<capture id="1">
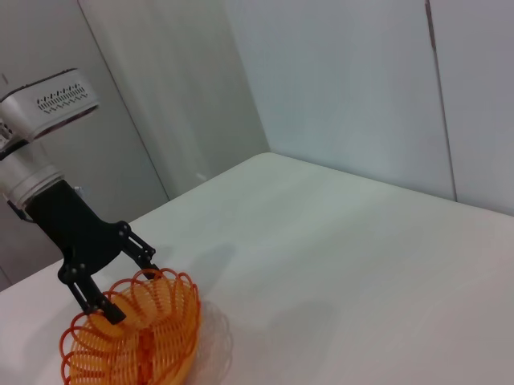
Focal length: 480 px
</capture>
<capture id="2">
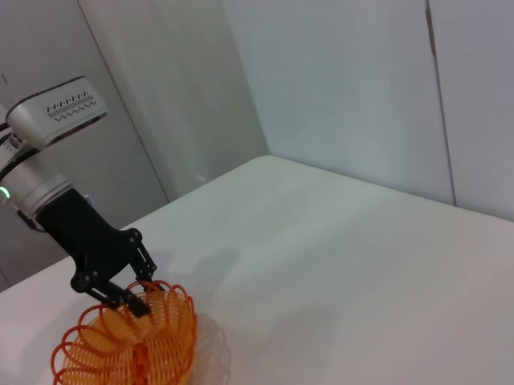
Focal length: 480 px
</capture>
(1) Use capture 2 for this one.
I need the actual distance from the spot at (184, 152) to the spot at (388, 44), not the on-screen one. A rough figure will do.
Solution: My estimate is 1050 millimetres.
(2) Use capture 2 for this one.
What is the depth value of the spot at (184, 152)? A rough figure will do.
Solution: Roughly 1511 millimetres.
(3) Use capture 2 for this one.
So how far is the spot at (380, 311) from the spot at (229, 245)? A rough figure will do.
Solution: Somewhere around 248 millimetres.
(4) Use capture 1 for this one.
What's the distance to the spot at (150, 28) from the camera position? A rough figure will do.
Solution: Depth: 1302 millimetres.
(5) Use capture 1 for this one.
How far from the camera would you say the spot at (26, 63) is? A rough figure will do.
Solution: That's 1512 millimetres.
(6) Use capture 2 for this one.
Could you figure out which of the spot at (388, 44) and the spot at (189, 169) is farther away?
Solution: Farther: the spot at (189, 169)
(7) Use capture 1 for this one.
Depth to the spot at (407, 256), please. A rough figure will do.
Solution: It's roughly 525 millimetres from the lens.
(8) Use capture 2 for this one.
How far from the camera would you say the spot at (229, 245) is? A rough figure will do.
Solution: Around 652 millimetres.
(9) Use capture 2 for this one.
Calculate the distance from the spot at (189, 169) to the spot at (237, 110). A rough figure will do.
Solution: It comes to 463 millimetres.
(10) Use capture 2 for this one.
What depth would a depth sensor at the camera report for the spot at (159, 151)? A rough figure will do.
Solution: The camera is 1661 millimetres from the spot at (159, 151).
